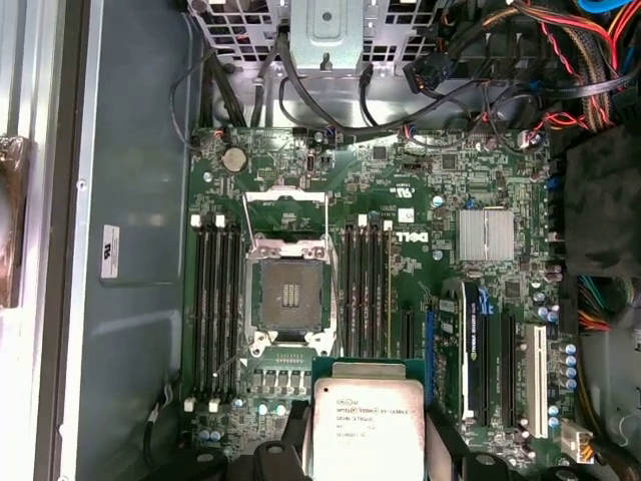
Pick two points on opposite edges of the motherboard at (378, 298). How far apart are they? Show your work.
True size ≈ 30.5 cm
Opposite edges: (186, 293), (558, 304)
Apparent size = √((558 − 186)² + (304 − 293)²) = 372 px
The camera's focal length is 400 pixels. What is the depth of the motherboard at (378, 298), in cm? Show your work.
Depth = focal length × true size / apparent size = 400 × 30.5 / 372 = 32.8 cm
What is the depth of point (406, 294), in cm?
32.8
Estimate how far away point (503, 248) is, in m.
0.318
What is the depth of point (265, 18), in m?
0.292
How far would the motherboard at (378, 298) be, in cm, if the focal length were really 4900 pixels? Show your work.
Depth = focal length × true size / apparent size = 4900 × 30.5 / 372 = 401.7 cm
